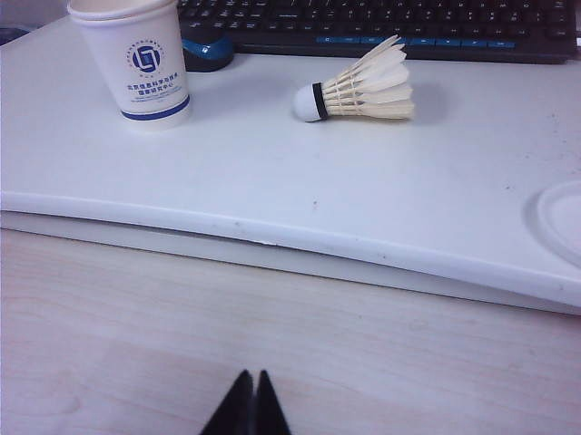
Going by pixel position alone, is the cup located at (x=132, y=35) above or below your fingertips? The cup located at (x=132, y=35) appears above the fingertips in the 2D image.
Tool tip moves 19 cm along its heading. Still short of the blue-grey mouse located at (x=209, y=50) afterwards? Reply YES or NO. YES.
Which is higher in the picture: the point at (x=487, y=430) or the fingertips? In the picture, the fingertips appear higher than the point at (x=487, y=430).
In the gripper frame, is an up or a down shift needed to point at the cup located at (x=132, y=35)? Go up.
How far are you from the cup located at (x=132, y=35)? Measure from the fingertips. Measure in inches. About 10.1 in straight-line.
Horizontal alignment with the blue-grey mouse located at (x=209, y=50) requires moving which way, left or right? Left, I think.
